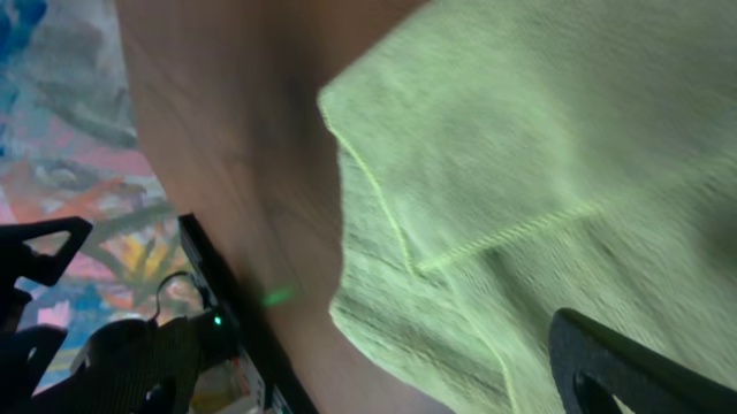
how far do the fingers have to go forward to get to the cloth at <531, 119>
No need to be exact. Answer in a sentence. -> The axial distance from the jaws to the cloth at <531, 119> is 0.06 metres.
